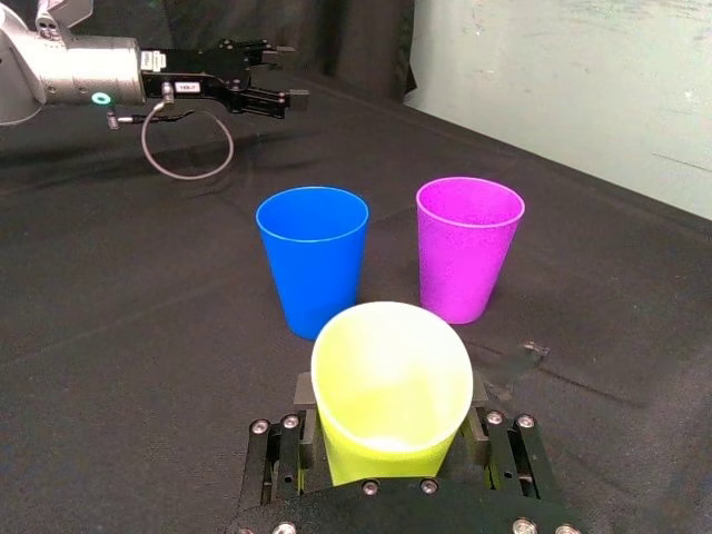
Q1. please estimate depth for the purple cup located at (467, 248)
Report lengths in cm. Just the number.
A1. 24.7

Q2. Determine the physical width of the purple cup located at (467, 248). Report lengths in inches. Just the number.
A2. 2.1

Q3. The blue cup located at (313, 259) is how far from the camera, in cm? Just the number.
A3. 23.0

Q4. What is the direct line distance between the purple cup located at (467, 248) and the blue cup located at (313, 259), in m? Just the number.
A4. 0.087

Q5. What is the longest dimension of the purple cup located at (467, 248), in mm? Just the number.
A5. 96

